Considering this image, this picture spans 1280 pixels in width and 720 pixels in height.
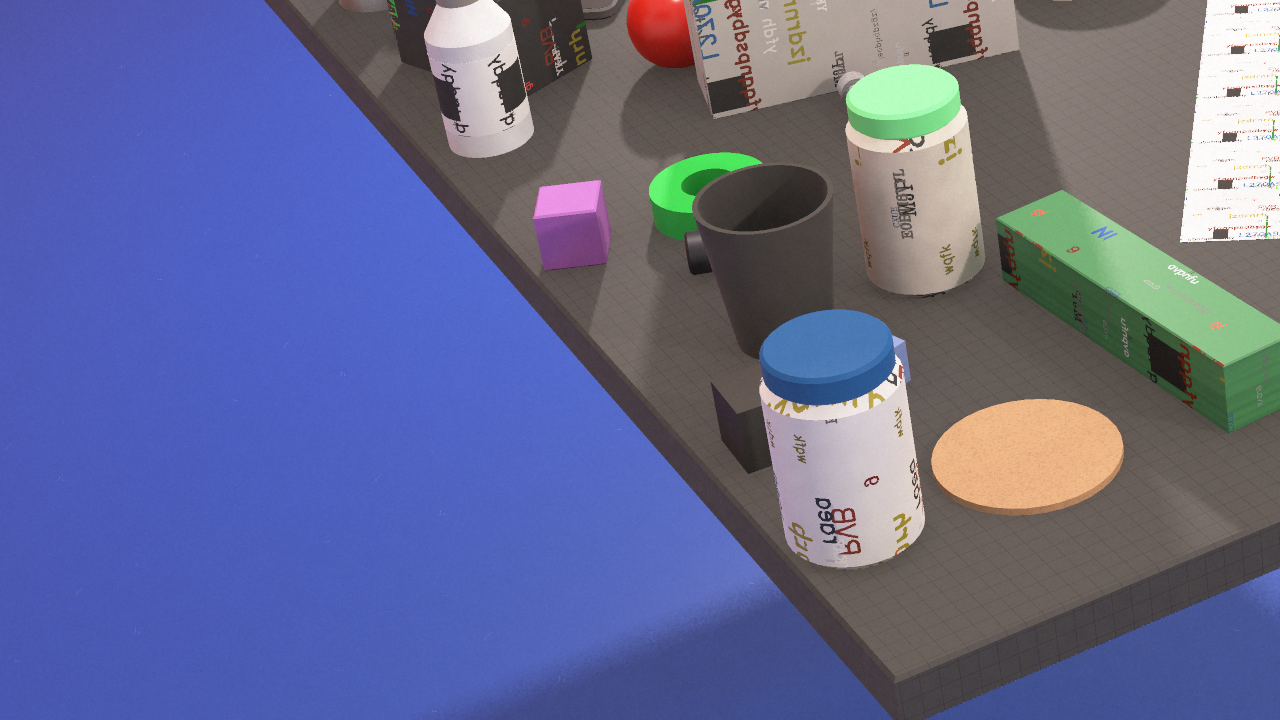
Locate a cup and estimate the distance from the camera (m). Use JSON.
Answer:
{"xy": [769, 245], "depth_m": 1.504}

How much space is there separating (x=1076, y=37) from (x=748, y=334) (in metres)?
0.384

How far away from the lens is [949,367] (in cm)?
152.0

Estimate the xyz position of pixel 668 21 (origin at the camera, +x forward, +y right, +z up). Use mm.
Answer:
(1830, 18, 211)

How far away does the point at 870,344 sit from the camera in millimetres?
1345

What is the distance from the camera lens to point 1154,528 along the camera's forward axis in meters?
1.374

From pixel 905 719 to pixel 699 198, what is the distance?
340 mm

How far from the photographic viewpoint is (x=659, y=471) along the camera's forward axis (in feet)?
8.864

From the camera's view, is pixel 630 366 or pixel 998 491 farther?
pixel 630 366

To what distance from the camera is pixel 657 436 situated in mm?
1543

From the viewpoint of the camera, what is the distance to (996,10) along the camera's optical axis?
1.792m

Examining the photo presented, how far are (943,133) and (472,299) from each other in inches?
60.39

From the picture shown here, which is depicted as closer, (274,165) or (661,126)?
(661,126)

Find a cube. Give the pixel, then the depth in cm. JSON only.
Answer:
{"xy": [572, 225], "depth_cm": 165.9}

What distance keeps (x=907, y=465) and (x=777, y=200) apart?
0.245 meters

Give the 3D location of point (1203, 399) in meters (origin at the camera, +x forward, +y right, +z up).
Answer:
(1.436, 0.276, -0.019)

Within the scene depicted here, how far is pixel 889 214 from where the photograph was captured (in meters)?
1.553

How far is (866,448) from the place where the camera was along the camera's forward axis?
134.6 centimetres

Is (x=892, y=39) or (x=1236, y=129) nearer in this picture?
(x=1236, y=129)
